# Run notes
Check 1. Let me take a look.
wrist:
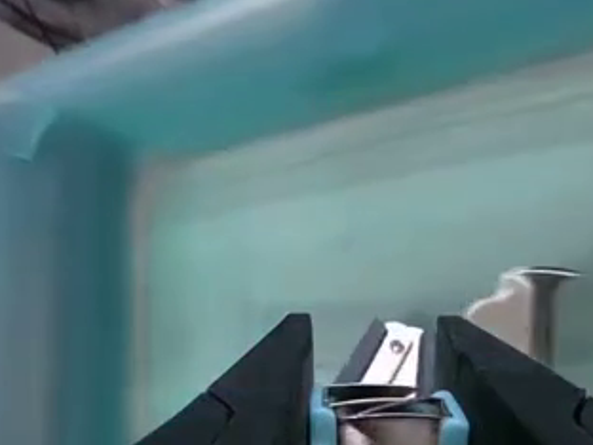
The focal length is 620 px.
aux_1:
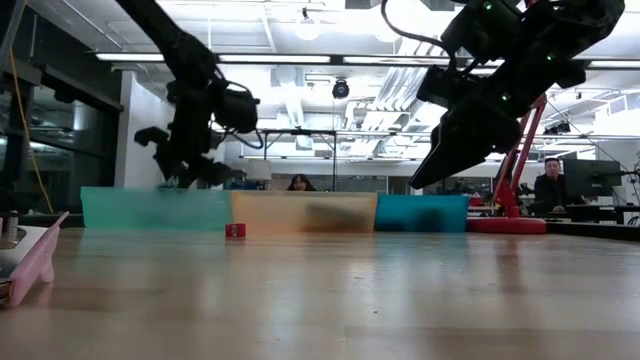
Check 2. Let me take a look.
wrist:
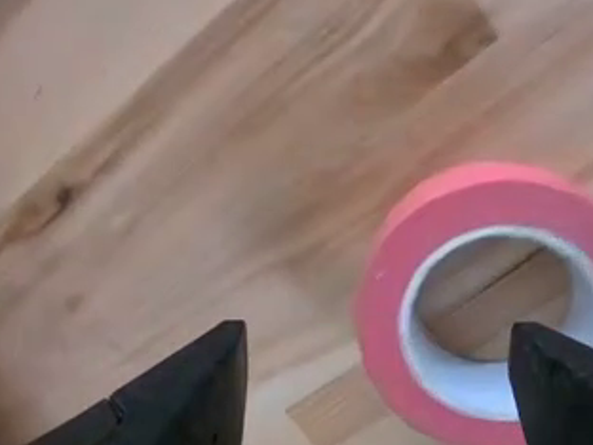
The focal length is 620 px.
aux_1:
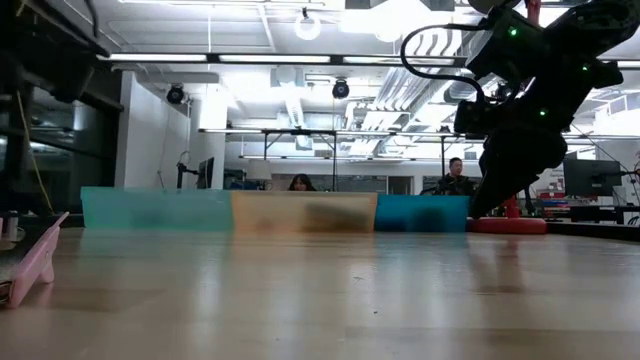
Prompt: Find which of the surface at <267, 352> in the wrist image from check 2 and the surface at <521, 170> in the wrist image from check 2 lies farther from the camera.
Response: The surface at <267, 352> in the wrist image from check 2.

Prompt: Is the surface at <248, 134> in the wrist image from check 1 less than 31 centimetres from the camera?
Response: Yes.

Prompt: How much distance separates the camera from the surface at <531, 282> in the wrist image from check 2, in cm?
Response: 14.9 centimetres.

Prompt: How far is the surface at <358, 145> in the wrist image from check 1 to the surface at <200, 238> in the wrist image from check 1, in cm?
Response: 6.6 centimetres.

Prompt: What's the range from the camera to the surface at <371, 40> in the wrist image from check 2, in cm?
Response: 14.2 centimetres.

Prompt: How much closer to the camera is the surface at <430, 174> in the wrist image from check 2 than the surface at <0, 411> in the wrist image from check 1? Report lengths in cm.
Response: 4.3 centimetres.

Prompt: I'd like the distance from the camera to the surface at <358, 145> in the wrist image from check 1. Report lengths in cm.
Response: 19.6 centimetres.

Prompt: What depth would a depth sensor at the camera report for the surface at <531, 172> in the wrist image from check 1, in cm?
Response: 16.7 centimetres.

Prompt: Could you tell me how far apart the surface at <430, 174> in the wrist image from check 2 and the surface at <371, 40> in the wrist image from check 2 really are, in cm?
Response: 3.4 centimetres.

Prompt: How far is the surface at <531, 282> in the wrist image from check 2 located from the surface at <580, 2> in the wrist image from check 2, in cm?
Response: 6.5 centimetres.

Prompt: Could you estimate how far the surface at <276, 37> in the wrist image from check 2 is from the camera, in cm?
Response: 14.5 centimetres.

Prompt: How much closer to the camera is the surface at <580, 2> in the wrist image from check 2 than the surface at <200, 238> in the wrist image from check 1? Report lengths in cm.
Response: 8.6 centimetres.

